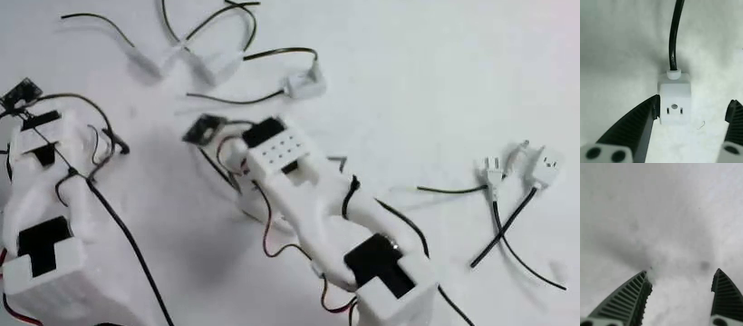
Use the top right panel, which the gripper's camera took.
closer to camera: the surface at (700, 130) or the white outlet socket located at (674, 99)? Answer: the white outlet socket located at (674, 99)
How much distance separates the camera from the surface at (646, 84)? Give it in cm. Answer: 15.8 centimeters
Tell me how far it is between the surface at (677, 35) and the white outlet socket located at (674, 99). Give it in cm. Answer: 5.5 centimeters
I'd like the distance from the camera to the surface at (640, 128). Give it in cm. Answer: 9.4 centimeters
In this picture, how far from the camera is the surface at (677, 35)? Give it in cm. Answer: 13.2 centimeters
